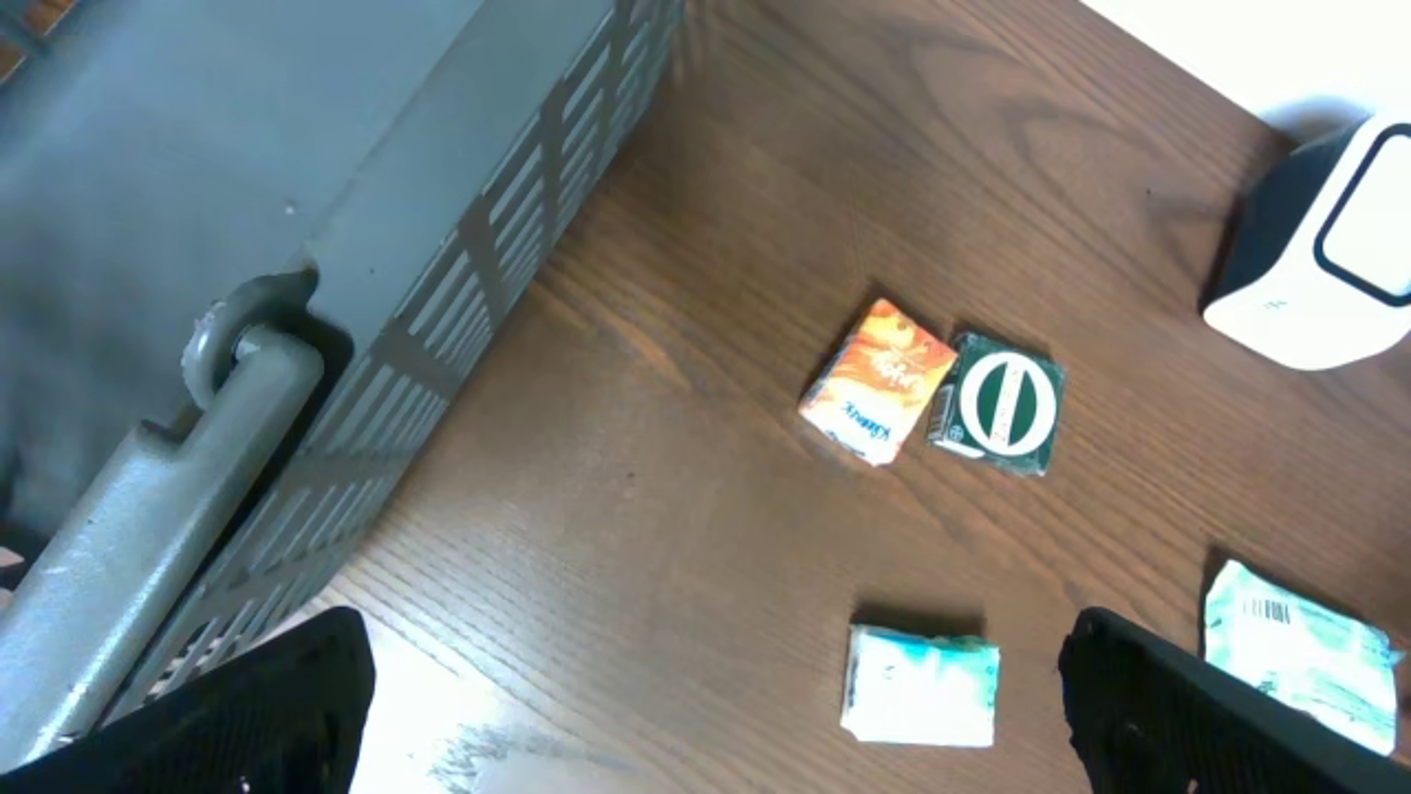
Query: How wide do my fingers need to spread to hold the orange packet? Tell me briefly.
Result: Looks like 5.3cm.
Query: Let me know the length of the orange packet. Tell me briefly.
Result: It's 7.6cm long.
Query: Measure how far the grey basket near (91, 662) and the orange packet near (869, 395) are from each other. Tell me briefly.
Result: Roughly 31.1cm.
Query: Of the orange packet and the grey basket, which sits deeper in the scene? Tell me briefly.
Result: The orange packet.
